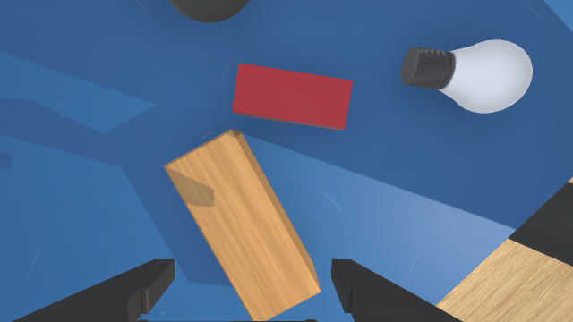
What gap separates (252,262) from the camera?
0.191m

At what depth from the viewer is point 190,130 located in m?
0.234

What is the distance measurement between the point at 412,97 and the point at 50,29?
0.272 m

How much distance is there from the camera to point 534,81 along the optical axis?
0.780 feet

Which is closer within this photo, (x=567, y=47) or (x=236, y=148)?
(x=236, y=148)

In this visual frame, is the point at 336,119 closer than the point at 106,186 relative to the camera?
Yes

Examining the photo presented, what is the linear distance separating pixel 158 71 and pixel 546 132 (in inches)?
11.77

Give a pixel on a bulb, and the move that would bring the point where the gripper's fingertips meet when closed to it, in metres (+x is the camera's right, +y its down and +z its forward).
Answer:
(472,73), offset (0.131, -0.101, 0.063)

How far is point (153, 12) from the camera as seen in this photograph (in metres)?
0.228

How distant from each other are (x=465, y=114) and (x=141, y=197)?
0.254m

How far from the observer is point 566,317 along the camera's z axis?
0.942m

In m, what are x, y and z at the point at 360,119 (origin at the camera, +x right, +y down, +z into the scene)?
(0.056, -0.032, 0.237)

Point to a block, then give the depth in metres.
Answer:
(244,225), 0.189 metres

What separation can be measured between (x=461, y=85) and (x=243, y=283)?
0.613ft

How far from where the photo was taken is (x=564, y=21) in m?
0.235

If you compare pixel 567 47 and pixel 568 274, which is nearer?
pixel 567 47

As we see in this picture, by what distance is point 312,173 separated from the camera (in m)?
0.239

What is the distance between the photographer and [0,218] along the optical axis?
235 millimetres

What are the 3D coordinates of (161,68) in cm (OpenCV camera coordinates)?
(-9.2, -6.9, 23.0)
